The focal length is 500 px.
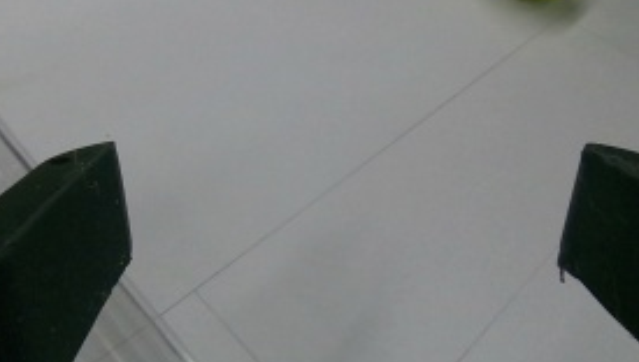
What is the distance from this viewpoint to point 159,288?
0.623 ft

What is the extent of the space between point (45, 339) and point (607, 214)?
0.295 feet

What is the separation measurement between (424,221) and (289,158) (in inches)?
2.72

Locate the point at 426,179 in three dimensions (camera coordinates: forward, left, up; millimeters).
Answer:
(243, -51, 0)

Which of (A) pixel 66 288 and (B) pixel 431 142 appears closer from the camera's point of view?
(A) pixel 66 288

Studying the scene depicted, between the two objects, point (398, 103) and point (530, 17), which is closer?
point (398, 103)

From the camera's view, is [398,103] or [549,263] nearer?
[549,263]

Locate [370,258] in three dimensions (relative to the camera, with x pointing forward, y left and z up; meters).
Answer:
(0.211, -0.021, -0.033)

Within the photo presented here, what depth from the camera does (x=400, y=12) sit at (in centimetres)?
33.0

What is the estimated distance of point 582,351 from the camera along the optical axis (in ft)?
0.641

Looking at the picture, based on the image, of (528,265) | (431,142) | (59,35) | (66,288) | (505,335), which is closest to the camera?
(66,288)

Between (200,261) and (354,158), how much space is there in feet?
0.294

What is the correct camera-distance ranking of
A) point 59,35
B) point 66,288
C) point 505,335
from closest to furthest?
1. point 66,288
2. point 505,335
3. point 59,35

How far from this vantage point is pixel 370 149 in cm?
25.1

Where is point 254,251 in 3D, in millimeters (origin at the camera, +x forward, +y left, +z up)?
(206, 27, -29)

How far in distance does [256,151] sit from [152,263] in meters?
0.074

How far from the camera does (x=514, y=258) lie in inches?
8.65

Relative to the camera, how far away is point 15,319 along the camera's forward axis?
63 millimetres

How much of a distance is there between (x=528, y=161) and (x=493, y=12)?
5.25 inches

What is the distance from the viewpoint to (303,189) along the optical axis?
0.230 meters

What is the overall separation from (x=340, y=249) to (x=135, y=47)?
0.166 meters

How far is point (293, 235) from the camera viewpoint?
0.699 ft

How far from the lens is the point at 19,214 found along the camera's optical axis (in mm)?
68
